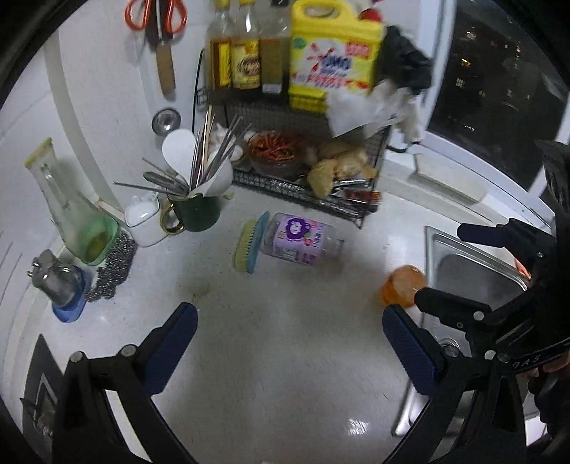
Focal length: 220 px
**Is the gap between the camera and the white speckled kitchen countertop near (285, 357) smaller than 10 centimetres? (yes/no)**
no

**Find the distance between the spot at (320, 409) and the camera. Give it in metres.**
0.209 metres

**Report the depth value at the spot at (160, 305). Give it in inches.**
11.2 inches

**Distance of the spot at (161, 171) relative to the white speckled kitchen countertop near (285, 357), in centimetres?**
35.9 centimetres

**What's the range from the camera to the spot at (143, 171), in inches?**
13.1 inches

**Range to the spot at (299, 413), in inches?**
8.1 inches

